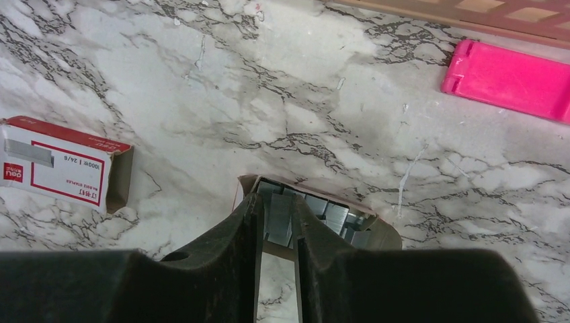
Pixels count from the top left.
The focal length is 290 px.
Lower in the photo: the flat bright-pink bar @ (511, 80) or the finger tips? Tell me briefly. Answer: In the photo, the finger tips appear lower than the flat bright-pink bar @ (511, 80).
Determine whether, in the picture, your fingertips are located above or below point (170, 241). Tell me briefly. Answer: The fingertips appear above point (170, 241) in the picture.
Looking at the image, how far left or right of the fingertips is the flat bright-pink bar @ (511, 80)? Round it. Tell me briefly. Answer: 4 in to the right, roughly.
